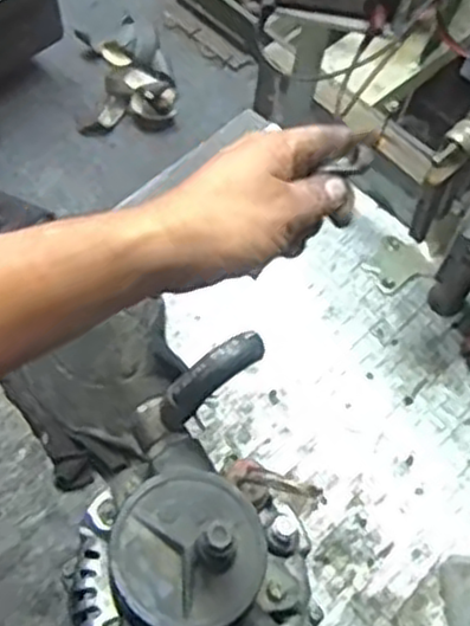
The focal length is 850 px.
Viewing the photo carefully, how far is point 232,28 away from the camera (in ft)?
3.25

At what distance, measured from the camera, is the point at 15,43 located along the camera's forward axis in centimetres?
82.0

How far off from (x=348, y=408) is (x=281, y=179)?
0.32m

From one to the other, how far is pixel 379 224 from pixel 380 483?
0.26 metres

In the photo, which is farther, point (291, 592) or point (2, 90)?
point (2, 90)

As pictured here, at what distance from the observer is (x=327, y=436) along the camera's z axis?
73.6 cm

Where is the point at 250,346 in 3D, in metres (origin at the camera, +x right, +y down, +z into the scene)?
(0.007, 0.016, 0.447)

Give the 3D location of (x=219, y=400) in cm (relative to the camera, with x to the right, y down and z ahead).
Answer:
(-1.4, 7.3, 74.3)

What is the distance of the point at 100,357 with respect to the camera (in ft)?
2.43

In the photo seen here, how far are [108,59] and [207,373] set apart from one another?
636 mm

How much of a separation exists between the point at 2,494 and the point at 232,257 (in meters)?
0.33

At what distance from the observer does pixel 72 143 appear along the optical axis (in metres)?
0.90

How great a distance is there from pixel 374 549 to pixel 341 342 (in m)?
0.18

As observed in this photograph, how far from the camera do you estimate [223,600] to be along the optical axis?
1.390ft

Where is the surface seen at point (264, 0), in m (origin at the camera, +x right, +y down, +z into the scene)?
(0.022, -0.232, 0.606)

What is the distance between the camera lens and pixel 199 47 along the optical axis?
983mm

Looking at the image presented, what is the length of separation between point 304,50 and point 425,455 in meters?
0.37

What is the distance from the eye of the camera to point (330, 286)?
2.636ft

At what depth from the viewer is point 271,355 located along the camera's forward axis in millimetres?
762
